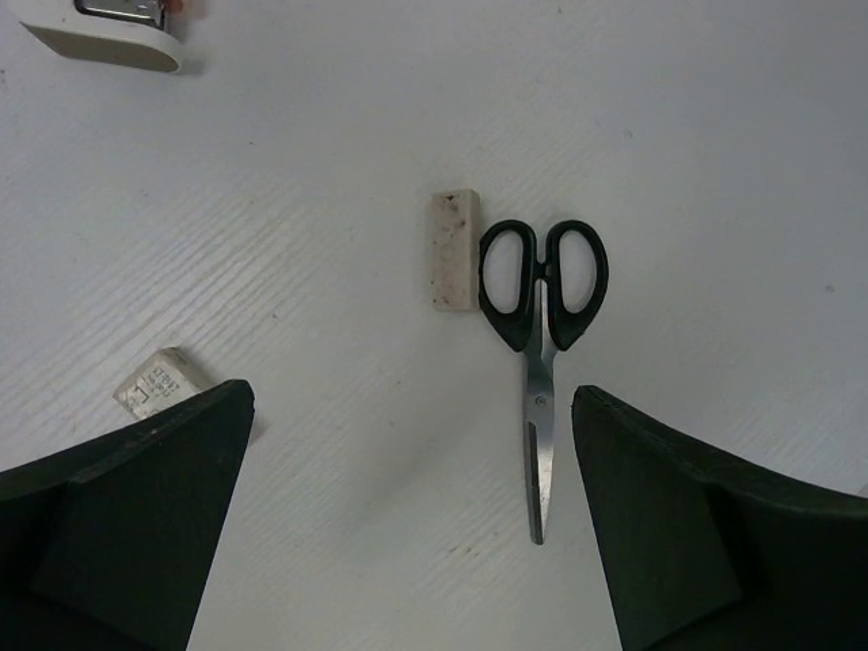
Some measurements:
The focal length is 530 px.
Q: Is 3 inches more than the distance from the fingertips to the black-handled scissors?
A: no
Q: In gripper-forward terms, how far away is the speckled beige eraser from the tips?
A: To be level with the speckled beige eraser, the gripper must still advance 3.8 inches.
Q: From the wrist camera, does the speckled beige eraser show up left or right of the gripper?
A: To grasp the speckled beige eraser, the jaws have to slide right.
